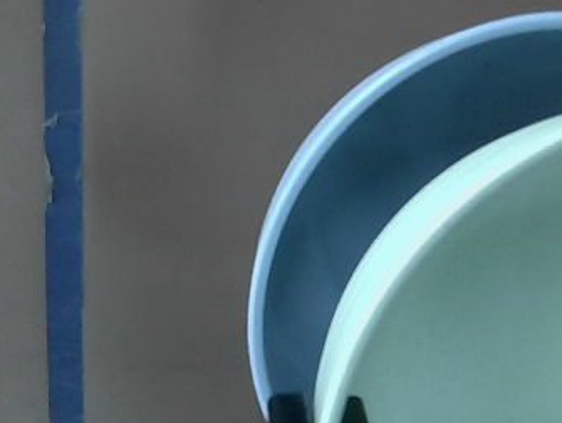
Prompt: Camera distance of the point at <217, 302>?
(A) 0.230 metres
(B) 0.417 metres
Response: A

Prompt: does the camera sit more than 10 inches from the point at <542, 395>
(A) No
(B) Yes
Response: A

